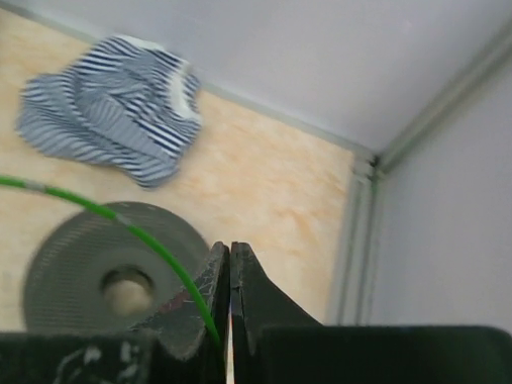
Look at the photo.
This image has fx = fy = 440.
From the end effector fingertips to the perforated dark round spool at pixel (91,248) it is 349 mm.
